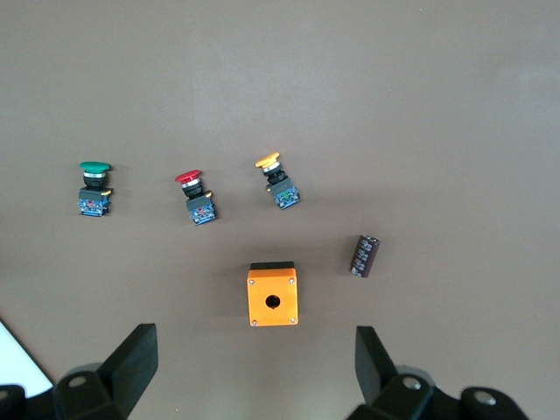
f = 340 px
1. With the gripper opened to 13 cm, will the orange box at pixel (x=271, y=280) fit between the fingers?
Yes
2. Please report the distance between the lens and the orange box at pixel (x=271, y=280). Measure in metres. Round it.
0.49 m
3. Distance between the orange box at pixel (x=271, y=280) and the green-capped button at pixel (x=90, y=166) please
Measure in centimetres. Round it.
31 cm
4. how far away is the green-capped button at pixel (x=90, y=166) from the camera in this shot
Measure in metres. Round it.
0.49 m
